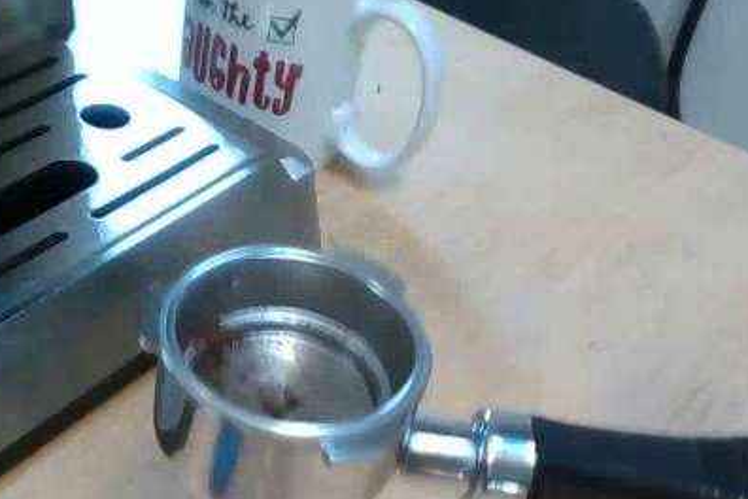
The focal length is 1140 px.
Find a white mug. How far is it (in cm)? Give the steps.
Location: (286, 4)
Edges: (184, 51), (439, 51)
Size in pixels = 439 - 184 = 255 px
True size ≈ 11.0 cm
Distance from the camera = focal length · true size / size in pixels = 1140 · 11.0 / 255 = 49.2 cm
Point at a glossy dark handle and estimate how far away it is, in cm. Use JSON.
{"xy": [733, 498], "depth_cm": 26.9}
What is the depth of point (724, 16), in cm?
119.2
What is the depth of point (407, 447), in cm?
26.4
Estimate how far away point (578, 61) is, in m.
1.017
